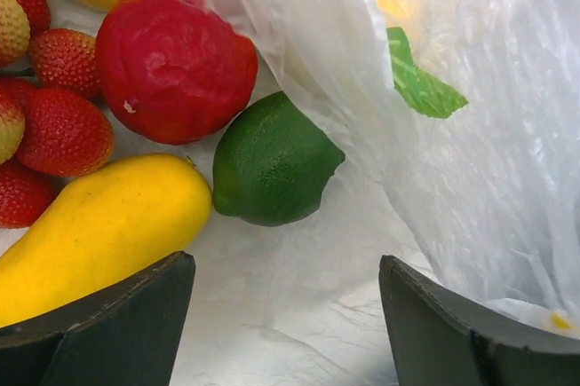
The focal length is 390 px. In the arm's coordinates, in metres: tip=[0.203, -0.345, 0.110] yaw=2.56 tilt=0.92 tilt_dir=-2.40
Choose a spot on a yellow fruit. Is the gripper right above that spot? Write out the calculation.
Yellow fruit: pixel (128, 215)
Where the gripper would land: (244, 243)
Gap right in the image: about -0.063 m
Gap up in the image: about 0.017 m
Image right, in the arm's axes = (cos(yaw), sin(yaw)) = (cos(2.56), sin(2.56)) = (-0.836, 0.549)
Image up, in the arm's axes = (-sin(yaw), cos(yaw)) = (-0.549, -0.836)
Move = gap right * image right + gap up * image up = -0.063 * (-0.836, 0.549) + 0.017 * (-0.549, -0.836) = (0.043, -0.049) m
Goal = tip + move = (0.203, -0.345) + (0.043, -0.049) = (0.246, -0.394) m
Distance to move = sqrt(0.043^2 + (-0.049)^2) = 0.065 m
Lined up (within 0.02 m)? 0.065 >= 0.02, so no
